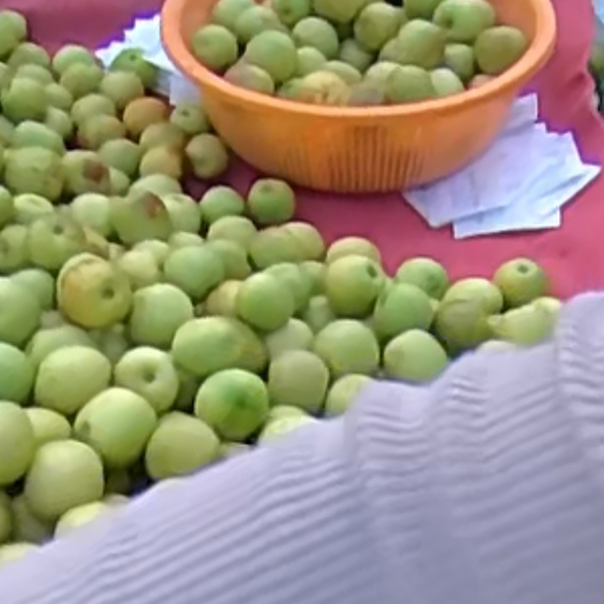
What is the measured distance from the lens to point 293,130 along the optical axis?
753 mm

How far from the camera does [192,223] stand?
74.6 centimetres

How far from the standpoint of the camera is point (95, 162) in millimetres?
763

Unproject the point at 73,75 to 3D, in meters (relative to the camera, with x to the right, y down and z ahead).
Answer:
(-0.179, -0.178, 0.917)

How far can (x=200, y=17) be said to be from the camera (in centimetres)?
97.1

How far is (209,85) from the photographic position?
0.77 meters

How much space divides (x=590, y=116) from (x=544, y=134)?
2.17 inches

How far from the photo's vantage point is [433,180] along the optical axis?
0.80m

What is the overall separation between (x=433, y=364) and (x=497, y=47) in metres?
0.31

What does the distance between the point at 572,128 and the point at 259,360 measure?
0.34 metres

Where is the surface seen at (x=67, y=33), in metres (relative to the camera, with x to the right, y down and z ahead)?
(-0.218, -0.251, 1.087)

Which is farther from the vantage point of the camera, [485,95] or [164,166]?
[164,166]

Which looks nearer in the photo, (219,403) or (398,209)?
(219,403)

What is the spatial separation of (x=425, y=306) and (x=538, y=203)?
17.5cm

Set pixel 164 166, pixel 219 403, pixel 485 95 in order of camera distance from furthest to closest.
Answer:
pixel 164 166
pixel 485 95
pixel 219 403

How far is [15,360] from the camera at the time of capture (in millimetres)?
564

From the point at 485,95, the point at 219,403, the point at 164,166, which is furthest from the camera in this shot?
the point at 164,166

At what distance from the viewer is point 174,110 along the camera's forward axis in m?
0.87

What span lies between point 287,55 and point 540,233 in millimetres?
214

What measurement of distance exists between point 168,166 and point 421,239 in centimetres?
17.9

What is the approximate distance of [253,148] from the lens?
2.644ft

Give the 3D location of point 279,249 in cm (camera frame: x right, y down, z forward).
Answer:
(-1.3, -3.1, 69.2)
